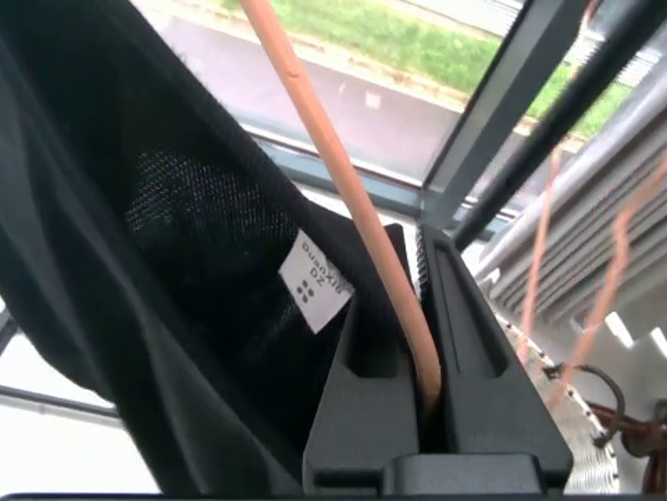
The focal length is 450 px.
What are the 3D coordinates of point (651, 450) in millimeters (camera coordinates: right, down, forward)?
(815, 514, 1088)

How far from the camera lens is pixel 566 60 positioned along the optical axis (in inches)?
37.95

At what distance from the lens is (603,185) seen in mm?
1001

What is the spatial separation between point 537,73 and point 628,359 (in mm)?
1012

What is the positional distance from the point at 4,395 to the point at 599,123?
1.500 meters

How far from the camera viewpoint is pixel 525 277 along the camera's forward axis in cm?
127.7

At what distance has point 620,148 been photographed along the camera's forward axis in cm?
93.4

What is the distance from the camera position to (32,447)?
94.5cm

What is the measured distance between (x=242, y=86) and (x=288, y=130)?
0.536 feet

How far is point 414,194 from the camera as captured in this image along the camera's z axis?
55.36 inches

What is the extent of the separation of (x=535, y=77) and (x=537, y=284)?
1.899 ft

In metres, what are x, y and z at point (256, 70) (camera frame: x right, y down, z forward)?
(-0.195, -0.459, 1.157)

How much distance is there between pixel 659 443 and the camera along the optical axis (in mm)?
1067

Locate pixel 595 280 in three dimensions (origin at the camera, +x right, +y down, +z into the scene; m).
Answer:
(0.731, 0.083, 1.202)

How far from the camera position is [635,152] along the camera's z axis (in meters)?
0.931

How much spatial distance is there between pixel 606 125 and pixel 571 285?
0.461 metres

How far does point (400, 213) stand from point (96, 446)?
98.0 centimetres

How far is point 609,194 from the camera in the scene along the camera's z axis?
1.014m
